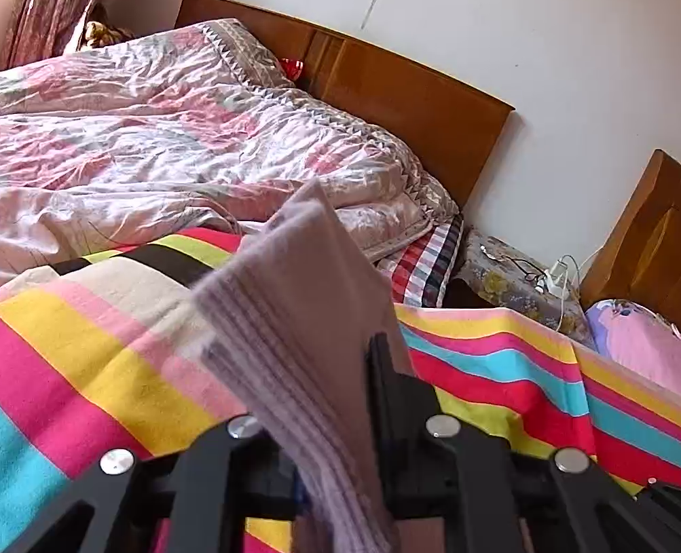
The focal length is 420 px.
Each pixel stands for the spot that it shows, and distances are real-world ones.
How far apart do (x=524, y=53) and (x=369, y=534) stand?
1685 mm

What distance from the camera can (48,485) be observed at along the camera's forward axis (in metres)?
0.146

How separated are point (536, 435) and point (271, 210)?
64.9 centimetres

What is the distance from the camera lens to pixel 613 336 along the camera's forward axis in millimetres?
1185

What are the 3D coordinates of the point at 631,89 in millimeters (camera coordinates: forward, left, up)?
(1234, -1150, 710)

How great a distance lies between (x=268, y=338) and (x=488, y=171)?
1646 mm

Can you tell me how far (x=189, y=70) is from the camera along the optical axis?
1257 mm

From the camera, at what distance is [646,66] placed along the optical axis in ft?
3.846

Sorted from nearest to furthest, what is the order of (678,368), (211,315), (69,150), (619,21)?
(211,315) → (69,150) → (678,368) → (619,21)

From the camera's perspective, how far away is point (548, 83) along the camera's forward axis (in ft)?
4.394

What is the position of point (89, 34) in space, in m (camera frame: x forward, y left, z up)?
(1.246, 1.017, 0.943)

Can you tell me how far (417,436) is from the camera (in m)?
0.083

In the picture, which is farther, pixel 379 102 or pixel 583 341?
pixel 379 102

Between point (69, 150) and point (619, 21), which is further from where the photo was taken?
point (619, 21)

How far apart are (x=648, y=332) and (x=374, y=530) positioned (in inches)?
55.61

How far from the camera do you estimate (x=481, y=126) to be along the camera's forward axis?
56.86 inches

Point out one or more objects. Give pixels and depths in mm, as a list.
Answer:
- rumpled pink floral quilt [77, 151]: 750 mm
- brown wooden headboard [402, 97]: 1482 mm

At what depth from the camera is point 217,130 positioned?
121.2 cm
